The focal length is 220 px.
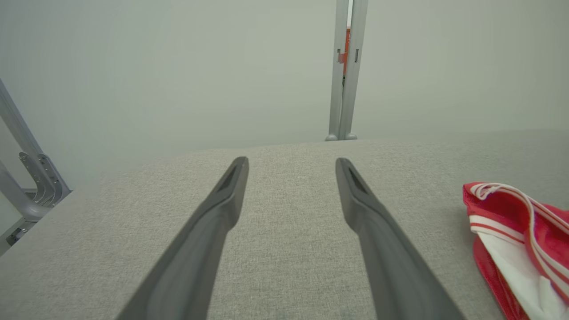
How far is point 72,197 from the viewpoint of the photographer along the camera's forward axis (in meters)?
0.316

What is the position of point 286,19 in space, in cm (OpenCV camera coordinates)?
(0.4, -34.2, 55.3)

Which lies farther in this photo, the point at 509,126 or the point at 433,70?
the point at 509,126

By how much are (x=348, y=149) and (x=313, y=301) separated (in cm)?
25.9

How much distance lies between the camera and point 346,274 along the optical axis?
0.186 meters

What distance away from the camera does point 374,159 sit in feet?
1.125

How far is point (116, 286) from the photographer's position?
0.188 metres

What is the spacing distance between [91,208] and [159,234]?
13.3 cm

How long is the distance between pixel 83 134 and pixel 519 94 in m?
1.433

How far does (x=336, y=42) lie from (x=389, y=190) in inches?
18.50

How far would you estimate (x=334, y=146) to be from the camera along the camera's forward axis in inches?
15.42

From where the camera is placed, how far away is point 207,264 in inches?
2.48

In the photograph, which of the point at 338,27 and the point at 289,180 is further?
the point at 338,27

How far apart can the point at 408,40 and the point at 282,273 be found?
0.672 meters

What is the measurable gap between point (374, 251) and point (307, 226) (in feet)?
0.559

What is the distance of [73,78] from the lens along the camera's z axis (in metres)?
0.593

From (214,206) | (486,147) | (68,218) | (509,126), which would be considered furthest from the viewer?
(509,126)

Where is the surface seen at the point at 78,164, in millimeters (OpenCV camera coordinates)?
(-719, 41, 734)

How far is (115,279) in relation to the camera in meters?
0.193

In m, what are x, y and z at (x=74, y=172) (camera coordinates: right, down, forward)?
(-0.750, 0.069, 0.748)

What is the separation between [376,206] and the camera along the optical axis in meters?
0.077

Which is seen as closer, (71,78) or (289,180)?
(289,180)

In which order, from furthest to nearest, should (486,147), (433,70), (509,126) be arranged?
(509,126)
(433,70)
(486,147)
